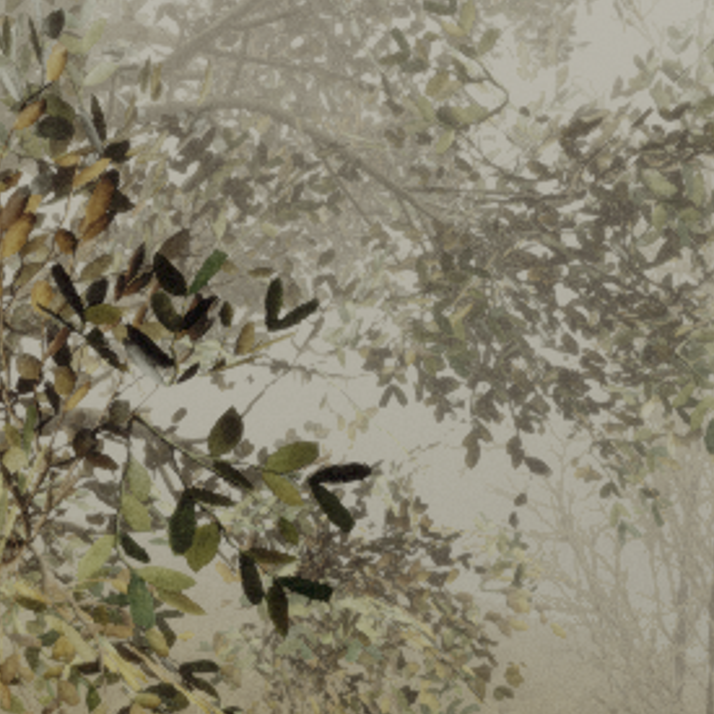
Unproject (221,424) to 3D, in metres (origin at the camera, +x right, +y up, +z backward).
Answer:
(-0.45, -0.20, -2.71)

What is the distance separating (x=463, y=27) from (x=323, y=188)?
81.7 inches

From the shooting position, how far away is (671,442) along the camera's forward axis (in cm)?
774

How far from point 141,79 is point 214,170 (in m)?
1.72

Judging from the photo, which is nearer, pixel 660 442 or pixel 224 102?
pixel 224 102

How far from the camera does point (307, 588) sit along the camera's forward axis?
2836 millimetres

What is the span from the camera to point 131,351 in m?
2.19

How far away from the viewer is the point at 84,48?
3523mm

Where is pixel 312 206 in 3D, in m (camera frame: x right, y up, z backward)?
(-0.35, 1.15, -6.09)

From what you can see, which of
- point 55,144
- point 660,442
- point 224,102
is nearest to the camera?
point 55,144

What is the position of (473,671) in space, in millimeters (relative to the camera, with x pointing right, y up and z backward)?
(967, -2696, -7844)

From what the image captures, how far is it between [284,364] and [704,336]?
2848 millimetres

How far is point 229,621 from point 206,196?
59.8 ft

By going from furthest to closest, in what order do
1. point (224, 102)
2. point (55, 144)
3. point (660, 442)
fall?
1. point (660, 442)
2. point (224, 102)
3. point (55, 144)

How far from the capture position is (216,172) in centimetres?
567

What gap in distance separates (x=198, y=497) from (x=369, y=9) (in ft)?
18.9

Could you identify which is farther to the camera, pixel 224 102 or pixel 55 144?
pixel 224 102

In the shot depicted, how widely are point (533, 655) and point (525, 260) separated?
19.2 metres

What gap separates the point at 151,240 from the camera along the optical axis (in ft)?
17.6

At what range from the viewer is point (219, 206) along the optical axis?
18.8ft

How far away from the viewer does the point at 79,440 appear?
288 cm

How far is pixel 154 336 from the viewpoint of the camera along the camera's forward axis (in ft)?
11.7
